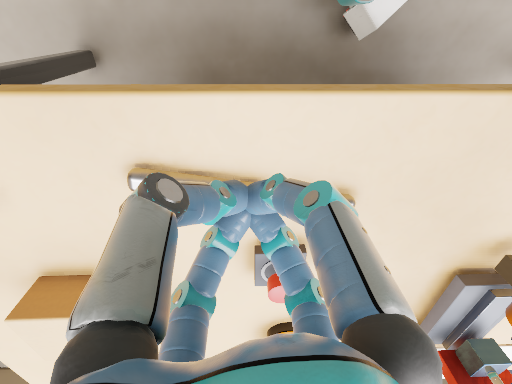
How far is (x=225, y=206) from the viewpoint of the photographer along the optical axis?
9.4 cm

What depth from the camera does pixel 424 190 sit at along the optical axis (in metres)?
0.401

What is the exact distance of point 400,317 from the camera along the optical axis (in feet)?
0.144

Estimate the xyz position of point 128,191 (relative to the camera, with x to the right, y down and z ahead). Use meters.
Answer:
(-0.195, -0.001, 0.380)

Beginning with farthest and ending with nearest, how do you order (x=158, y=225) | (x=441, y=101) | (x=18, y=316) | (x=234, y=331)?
(x=234, y=331), (x=18, y=316), (x=441, y=101), (x=158, y=225)

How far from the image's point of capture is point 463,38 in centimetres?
96.6

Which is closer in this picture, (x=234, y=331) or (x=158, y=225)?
(x=158, y=225)

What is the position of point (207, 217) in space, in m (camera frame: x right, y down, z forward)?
(-0.017, 0.009, 0.089)

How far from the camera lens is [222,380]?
3.0 cm

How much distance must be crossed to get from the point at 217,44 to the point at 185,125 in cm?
78.1

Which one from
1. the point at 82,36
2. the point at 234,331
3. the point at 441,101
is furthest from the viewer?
the point at 82,36

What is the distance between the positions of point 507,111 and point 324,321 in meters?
0.421

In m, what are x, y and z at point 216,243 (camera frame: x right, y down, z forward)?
(-0.018, 0.023, 0.113)

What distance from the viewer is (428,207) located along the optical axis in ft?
1.383

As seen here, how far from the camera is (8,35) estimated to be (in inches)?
35.61

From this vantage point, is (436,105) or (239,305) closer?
(436,105)

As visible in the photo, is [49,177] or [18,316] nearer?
[49,177]

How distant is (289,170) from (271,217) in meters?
0.259

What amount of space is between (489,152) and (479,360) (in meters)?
0.438

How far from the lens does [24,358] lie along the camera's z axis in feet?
2.179

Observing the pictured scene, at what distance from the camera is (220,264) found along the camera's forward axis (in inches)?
4.36

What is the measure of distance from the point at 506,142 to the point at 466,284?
0.287m

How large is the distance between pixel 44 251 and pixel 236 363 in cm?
56.5
